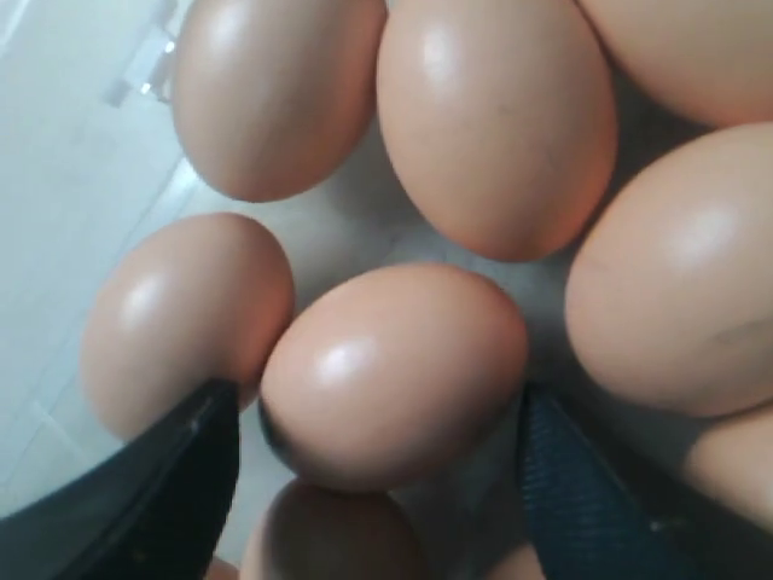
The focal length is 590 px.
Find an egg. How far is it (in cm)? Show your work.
Position in the image: (195, 308)
Edge pixels: (81, 350), (292, 290)
Span in pixels = √((292 − 81)² + (350 − 290)²) = 219 px
Real span ≈ 4.3 cm
Depth = focal length × real span / span in pixels = 590 × 4.3 / 219 = 11.6 cm
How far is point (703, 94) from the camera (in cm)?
9.9
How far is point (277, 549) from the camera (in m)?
0.116
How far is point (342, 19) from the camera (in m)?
0.111
